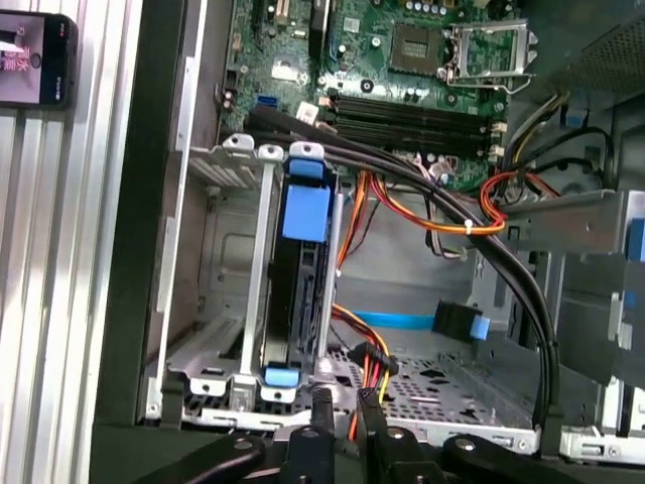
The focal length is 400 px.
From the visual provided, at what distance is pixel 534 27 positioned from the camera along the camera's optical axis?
0.329 metres

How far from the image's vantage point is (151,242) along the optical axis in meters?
0.180

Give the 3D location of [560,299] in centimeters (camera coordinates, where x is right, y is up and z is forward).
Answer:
(15.2, -3.4, 25.2)

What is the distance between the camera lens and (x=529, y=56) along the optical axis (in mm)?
323

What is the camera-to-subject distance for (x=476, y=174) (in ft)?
1.137

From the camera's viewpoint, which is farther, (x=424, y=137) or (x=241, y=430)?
(x=424, y=137)

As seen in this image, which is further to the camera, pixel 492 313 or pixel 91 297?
pixel 91 297

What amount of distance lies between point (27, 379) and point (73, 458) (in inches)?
3.15

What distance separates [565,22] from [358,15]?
0.160 metres

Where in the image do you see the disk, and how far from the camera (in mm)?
(302, 217), 199 mm

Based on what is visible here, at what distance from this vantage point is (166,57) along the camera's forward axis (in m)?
0.180

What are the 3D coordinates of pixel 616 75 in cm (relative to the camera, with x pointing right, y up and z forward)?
(22.0, 12.8, 29.5)

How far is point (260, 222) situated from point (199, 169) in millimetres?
81

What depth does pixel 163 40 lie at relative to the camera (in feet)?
0.589

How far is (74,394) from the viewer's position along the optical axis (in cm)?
34.8

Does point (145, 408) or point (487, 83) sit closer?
point (145, 408)

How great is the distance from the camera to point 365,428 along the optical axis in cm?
12.4

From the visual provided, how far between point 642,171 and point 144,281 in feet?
1.254
